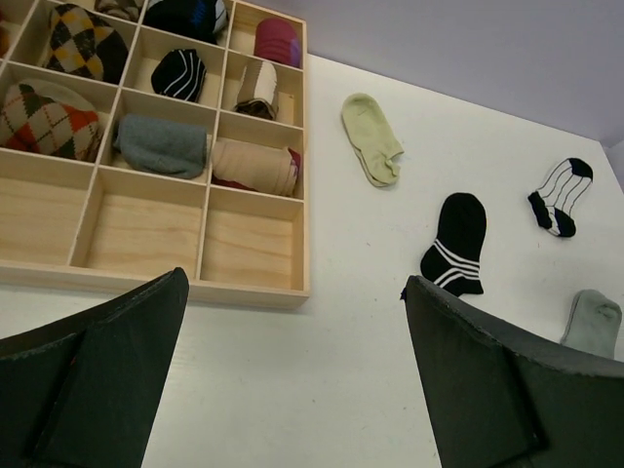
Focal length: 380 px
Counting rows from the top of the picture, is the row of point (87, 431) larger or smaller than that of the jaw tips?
Larger.
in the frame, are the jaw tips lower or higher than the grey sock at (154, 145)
Lower.
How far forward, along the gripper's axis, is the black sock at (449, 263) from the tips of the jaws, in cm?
23.0 cm.
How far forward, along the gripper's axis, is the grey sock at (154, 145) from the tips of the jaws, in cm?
26.2 cm.
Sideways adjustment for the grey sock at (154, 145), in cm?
Left 17.1 cm.
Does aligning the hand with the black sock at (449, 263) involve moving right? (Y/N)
Y.
